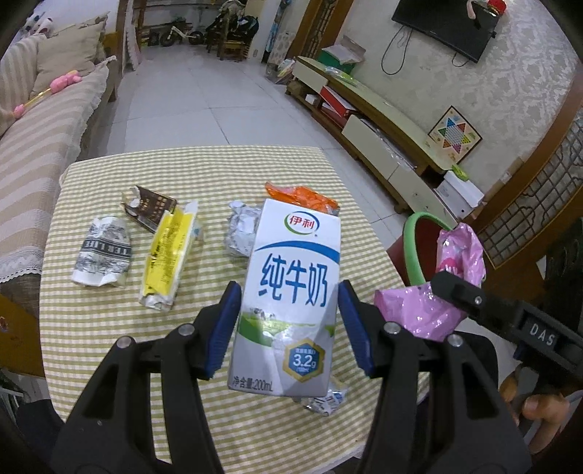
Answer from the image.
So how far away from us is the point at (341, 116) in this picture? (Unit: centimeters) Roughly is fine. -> about 137cm
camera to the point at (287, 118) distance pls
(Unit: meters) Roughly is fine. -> about 1.54m
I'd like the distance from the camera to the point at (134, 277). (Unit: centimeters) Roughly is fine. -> about 21cm
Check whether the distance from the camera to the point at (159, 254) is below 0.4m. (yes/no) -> yes
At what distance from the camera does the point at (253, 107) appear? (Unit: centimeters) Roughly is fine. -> about 151cm
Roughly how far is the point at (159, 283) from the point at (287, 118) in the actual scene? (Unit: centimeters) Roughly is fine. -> about 163cm
